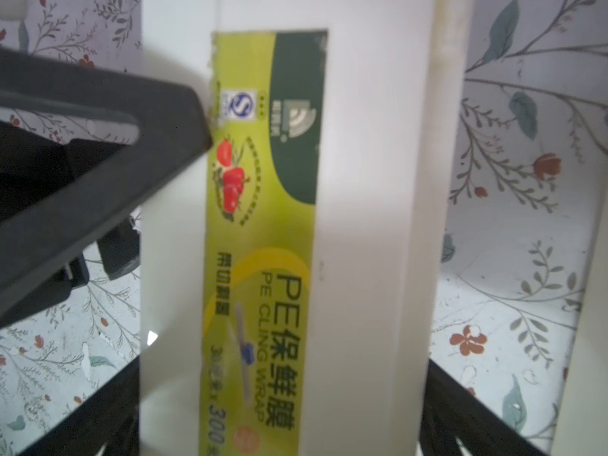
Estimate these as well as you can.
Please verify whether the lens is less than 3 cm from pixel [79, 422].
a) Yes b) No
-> b
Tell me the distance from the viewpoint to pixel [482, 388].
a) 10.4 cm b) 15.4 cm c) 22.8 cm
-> b
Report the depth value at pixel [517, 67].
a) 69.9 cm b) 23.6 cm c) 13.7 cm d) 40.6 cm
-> c
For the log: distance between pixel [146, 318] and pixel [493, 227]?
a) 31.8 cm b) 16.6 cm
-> b
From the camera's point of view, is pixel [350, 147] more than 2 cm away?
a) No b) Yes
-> b
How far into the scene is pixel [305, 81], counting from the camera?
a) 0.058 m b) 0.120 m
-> a
